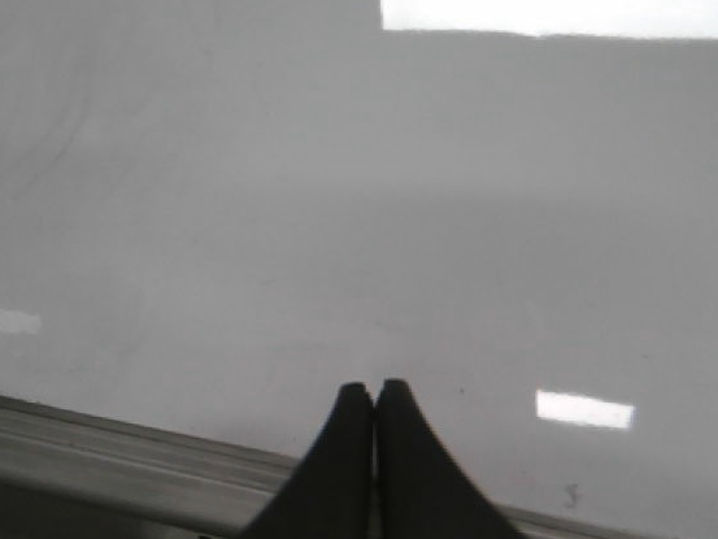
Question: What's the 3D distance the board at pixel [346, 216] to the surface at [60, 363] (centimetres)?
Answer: Somewhere around 8.8 centimetres.

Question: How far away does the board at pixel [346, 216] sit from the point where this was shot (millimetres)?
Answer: It's roughly 170 millimetres from the lens.

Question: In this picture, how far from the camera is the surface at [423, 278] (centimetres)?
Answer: Depth: 16.6 centimetres.

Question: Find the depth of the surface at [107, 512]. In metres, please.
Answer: It's roughly 0.191 metres from the lens.

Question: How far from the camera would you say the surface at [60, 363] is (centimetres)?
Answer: It's roughly 17.8 centimetres from the lens.

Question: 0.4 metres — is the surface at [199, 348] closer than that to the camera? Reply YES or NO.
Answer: YES

